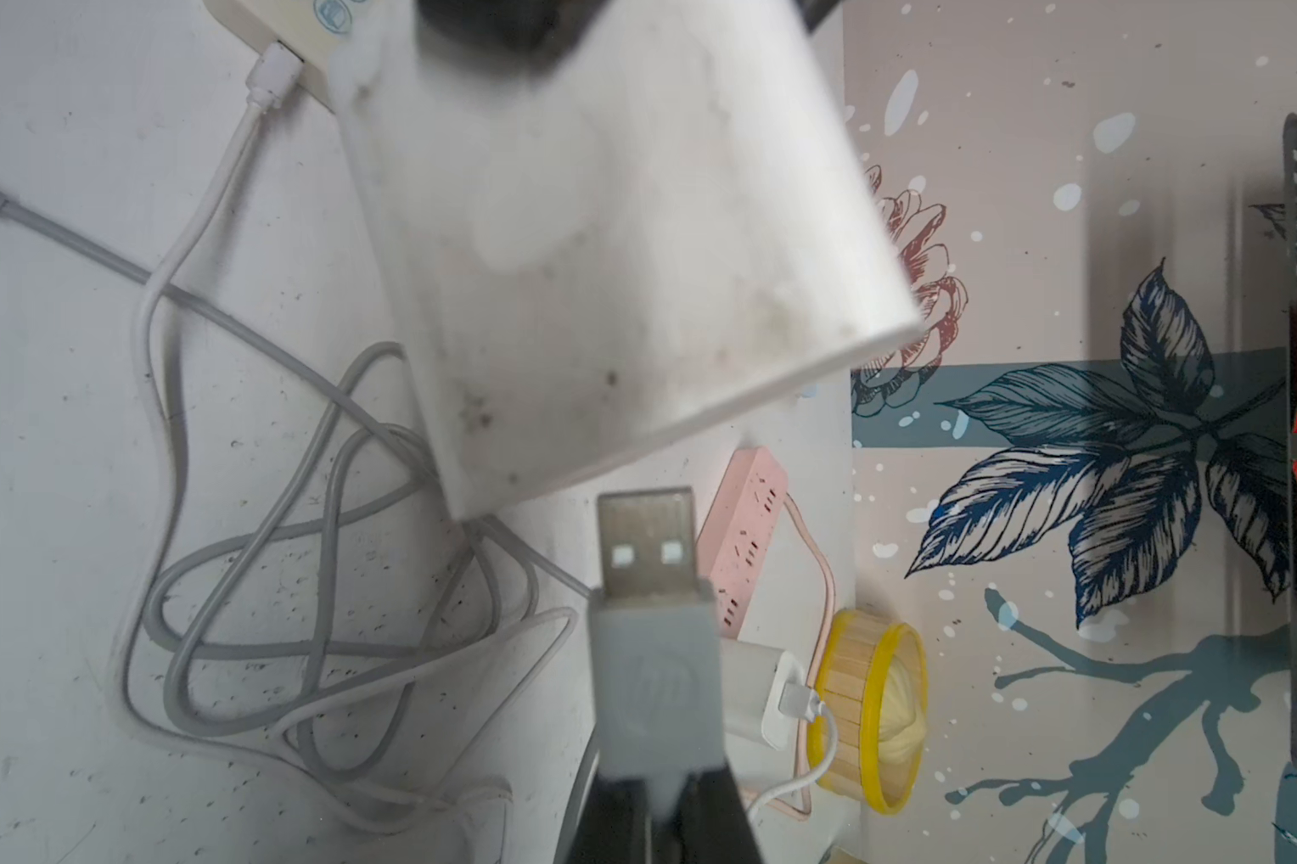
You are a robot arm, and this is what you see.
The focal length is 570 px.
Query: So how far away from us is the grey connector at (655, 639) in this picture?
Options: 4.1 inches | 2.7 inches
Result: 2.7 inches
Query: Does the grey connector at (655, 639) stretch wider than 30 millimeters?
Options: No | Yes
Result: No
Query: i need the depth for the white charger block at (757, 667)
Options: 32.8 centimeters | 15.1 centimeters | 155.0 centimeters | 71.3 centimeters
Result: 32.8 centimeters
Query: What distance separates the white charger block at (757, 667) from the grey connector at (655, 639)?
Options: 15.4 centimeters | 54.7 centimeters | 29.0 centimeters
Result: 29.0 centimeters
